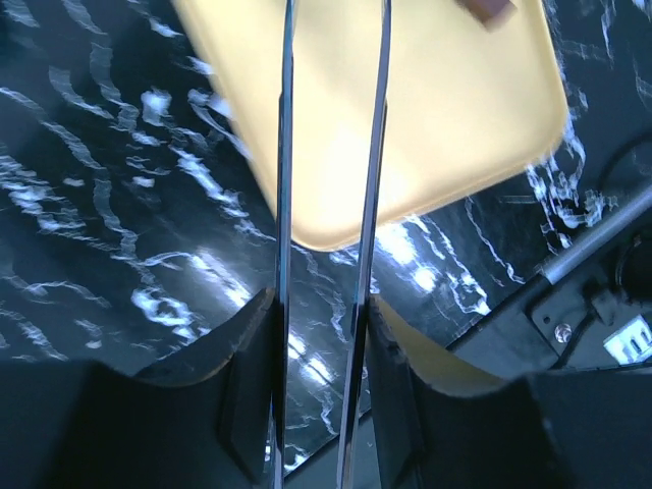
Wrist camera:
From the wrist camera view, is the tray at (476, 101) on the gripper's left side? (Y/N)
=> N
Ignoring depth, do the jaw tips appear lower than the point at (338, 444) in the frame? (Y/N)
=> N.
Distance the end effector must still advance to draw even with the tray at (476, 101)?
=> 185 millimeters.
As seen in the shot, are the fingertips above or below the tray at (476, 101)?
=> Below.
